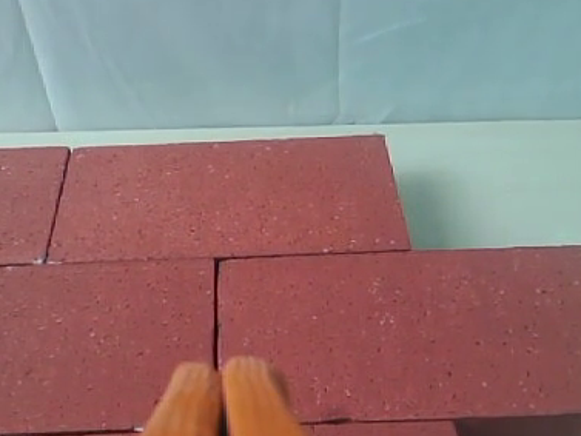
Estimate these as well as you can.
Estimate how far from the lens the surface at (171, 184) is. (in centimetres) 53.6
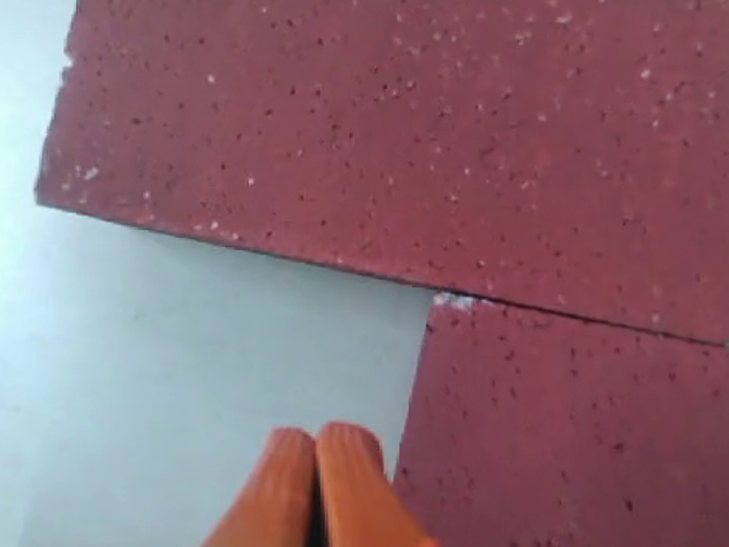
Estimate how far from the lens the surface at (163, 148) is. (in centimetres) 22.2
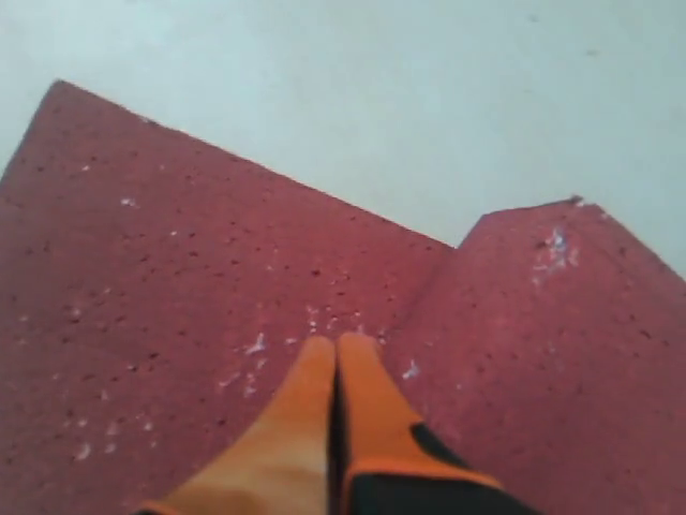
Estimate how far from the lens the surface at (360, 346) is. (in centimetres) 11.0
